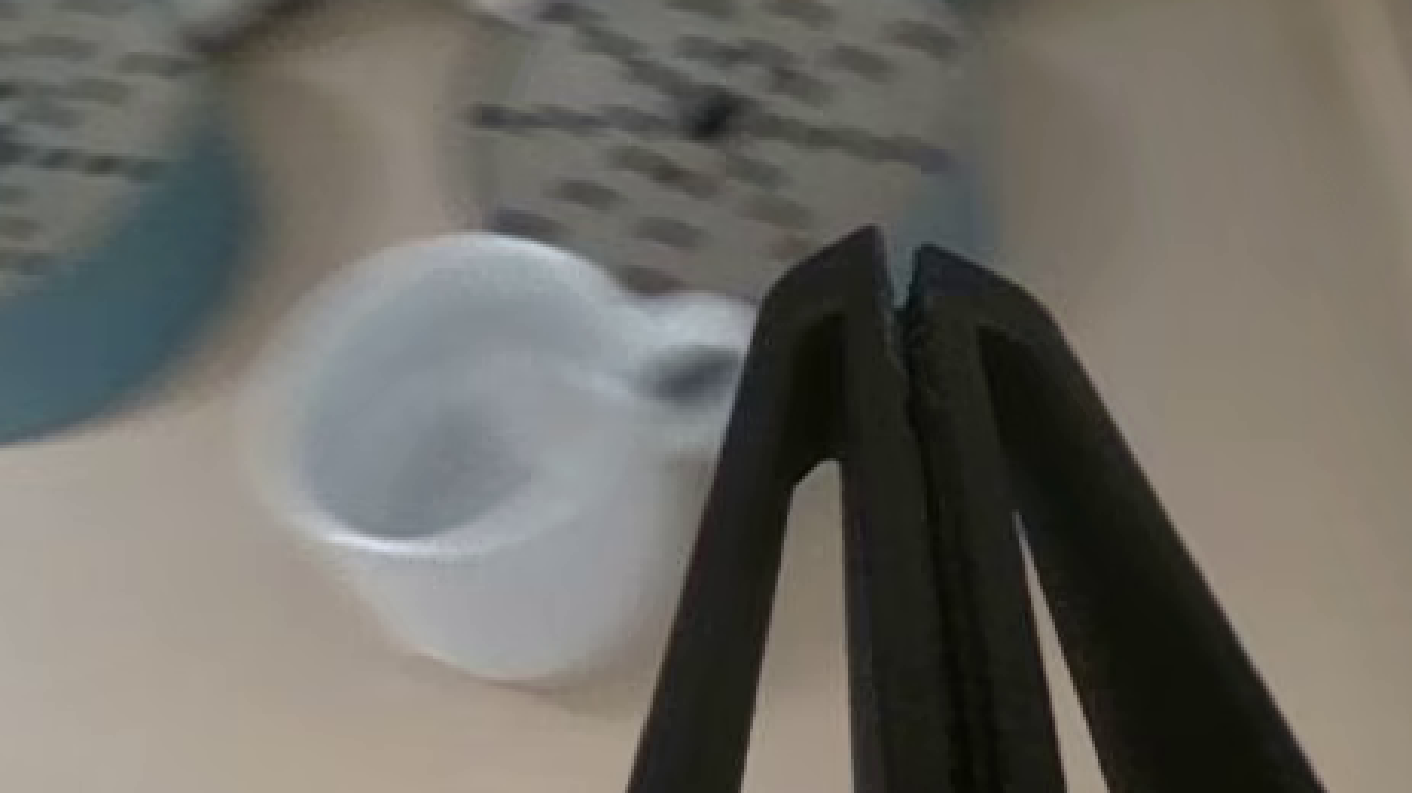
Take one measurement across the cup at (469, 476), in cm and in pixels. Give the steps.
Actual size ≈ 8.9 cm
Opposite edges: (418, 652), (538, 242)
Size in the image = √((538 - 418)² + (652 - 242)²) = 427 px
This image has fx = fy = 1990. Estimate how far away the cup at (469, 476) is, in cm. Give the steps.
Distance from the camera = focal length · actual size / size in the image = 1990 · 8.9 / 427 = 41.5 cm
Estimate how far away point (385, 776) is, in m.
0.43
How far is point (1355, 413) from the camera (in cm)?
43.3
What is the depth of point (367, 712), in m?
0.44
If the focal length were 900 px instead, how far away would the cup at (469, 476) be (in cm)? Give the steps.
Distance from the camera = focal length · actual size / size in the image = 900 · 8.9 / 427 = 18.8 cm
